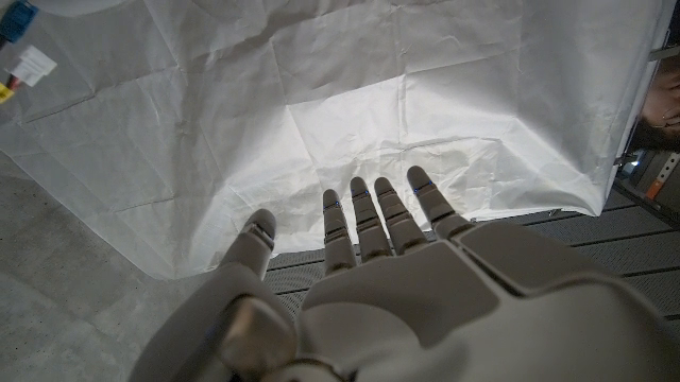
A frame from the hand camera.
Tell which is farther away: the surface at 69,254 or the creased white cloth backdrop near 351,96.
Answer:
surface at 69,254
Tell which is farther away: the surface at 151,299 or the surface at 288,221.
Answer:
surface at 151,299
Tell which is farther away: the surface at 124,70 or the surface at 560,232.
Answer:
surface at 560,232
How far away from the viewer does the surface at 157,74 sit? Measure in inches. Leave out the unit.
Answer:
21.4
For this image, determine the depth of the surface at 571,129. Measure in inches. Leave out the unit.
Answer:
21.5
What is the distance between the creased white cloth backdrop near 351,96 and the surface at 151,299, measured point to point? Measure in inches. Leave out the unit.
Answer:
47.9
